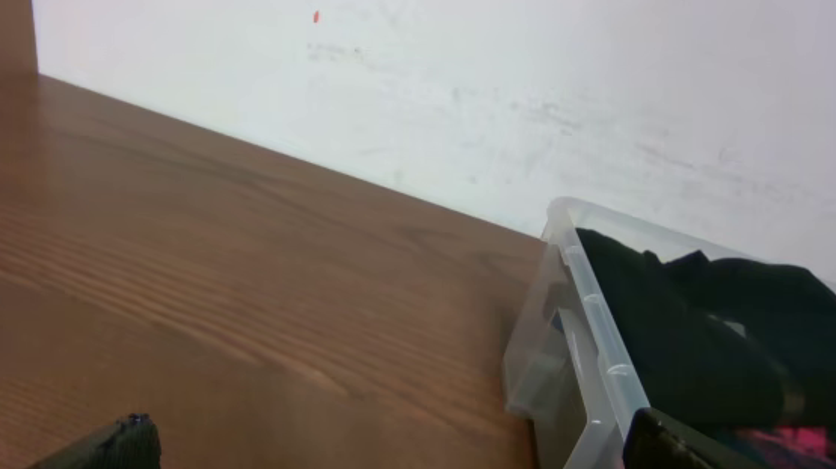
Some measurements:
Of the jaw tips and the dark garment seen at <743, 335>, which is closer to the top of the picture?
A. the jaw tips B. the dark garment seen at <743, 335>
B.
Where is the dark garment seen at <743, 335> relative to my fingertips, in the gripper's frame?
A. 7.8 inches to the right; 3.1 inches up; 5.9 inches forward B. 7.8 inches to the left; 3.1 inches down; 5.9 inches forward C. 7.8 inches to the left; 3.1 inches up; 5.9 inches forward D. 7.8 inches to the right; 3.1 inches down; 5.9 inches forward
D.
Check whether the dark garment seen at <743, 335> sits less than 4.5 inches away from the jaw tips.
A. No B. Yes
A.
